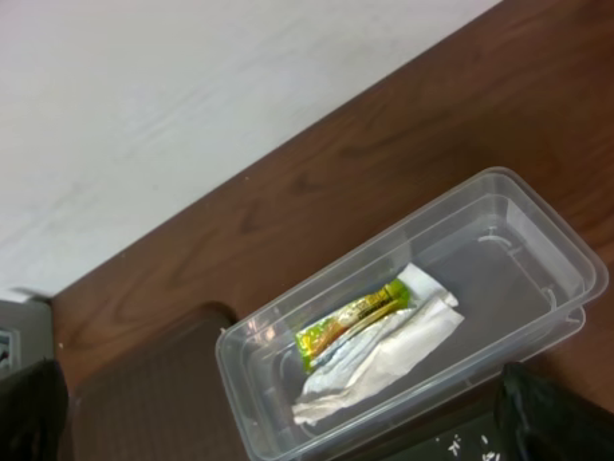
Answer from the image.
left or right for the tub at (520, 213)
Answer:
Right
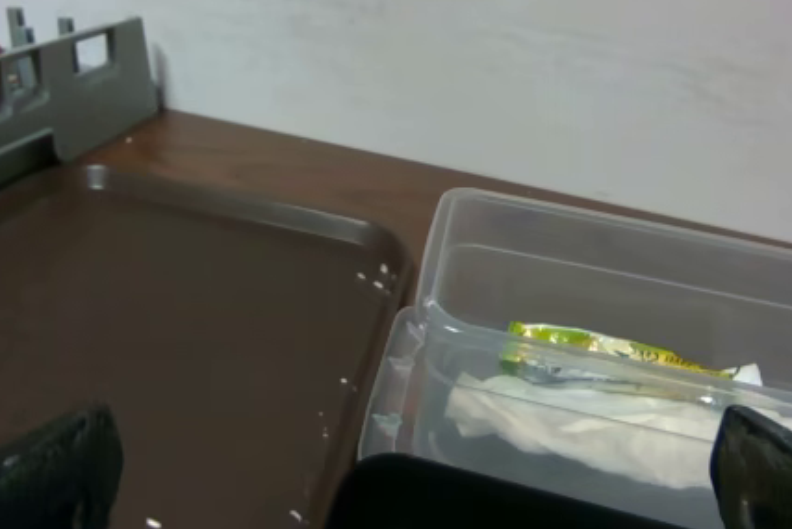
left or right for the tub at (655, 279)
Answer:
Right
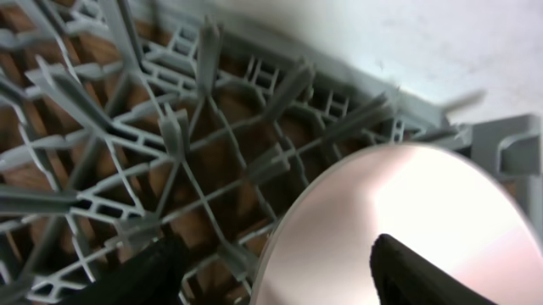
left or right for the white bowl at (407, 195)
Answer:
Right
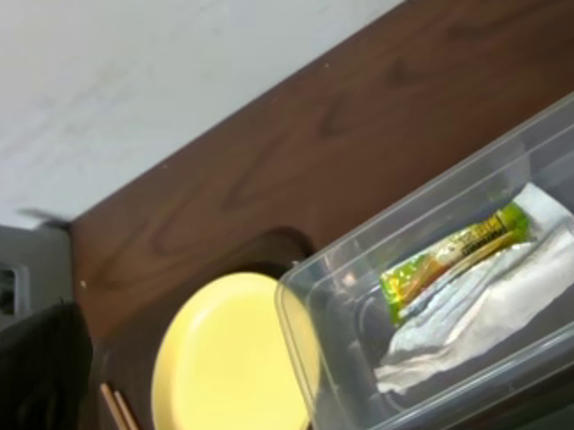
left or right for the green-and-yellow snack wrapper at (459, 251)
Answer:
Right
